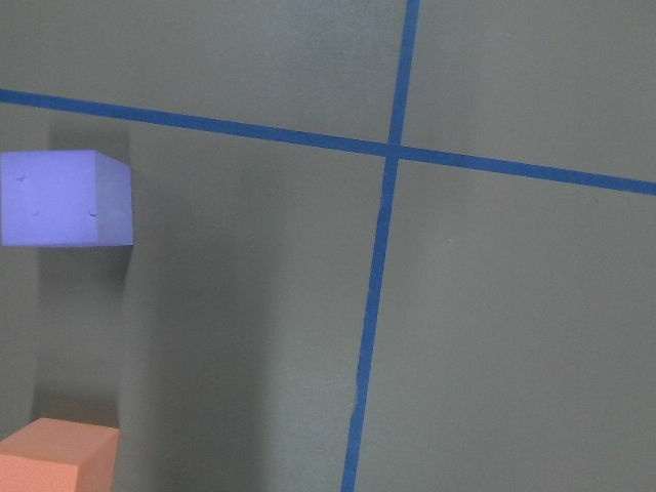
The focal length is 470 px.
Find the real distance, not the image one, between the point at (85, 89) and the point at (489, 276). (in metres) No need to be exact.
Around 0.34 m.

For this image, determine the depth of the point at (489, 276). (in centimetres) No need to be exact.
I'd say 37 cm.

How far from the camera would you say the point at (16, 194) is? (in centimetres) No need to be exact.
30 cm.

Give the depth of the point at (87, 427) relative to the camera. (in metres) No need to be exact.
Around 0.35 m.

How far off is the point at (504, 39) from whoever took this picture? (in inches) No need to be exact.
Estimated at 15 in.

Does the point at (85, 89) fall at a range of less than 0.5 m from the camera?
yes

